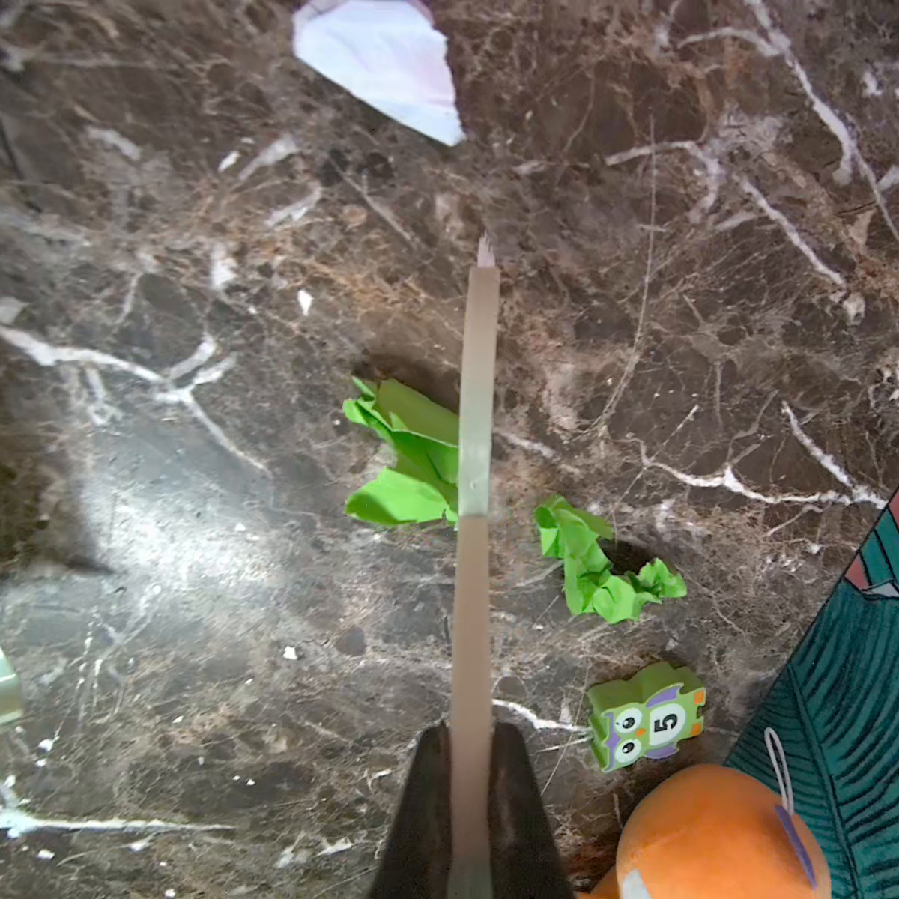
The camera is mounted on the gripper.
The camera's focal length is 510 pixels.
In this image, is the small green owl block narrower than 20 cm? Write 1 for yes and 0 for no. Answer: 1
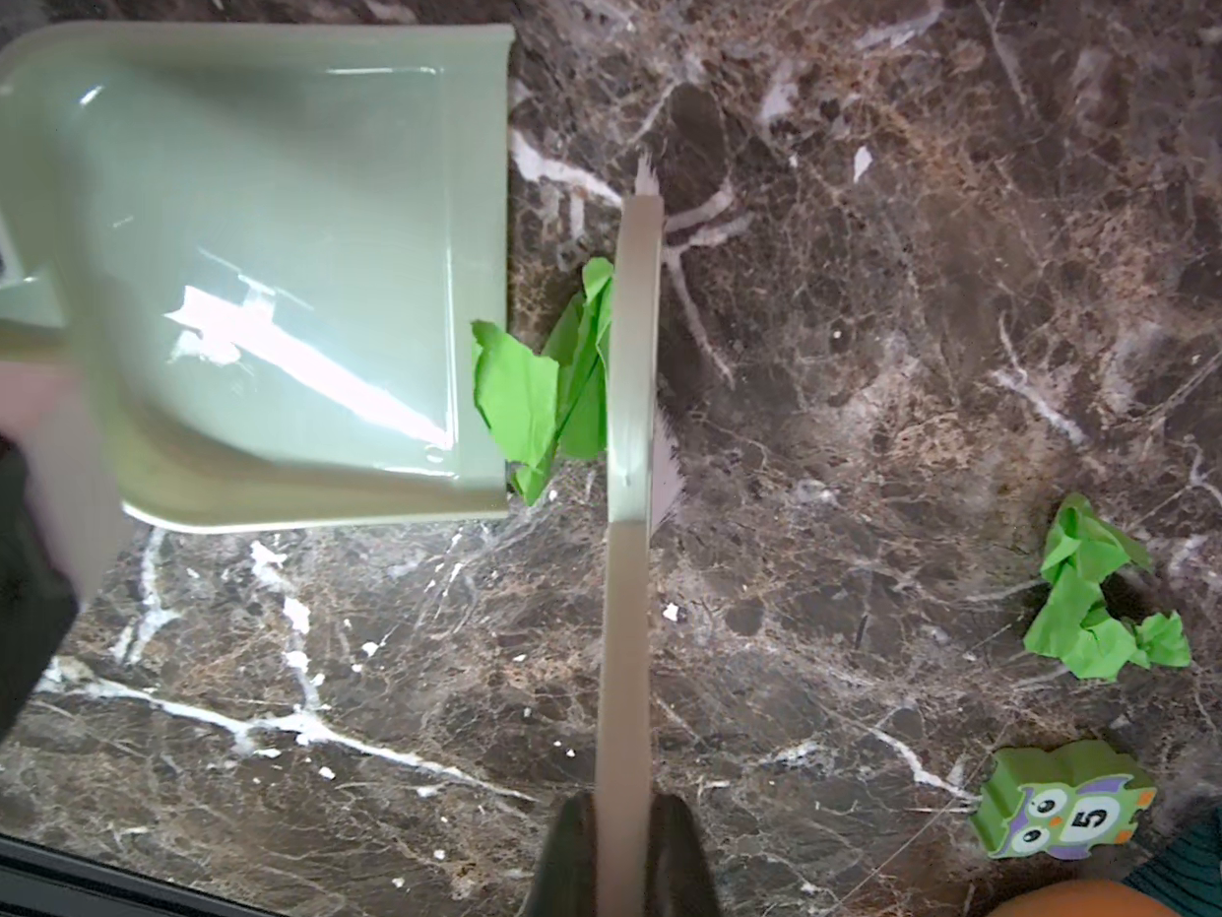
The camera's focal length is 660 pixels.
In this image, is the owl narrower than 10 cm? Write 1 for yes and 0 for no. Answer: 1
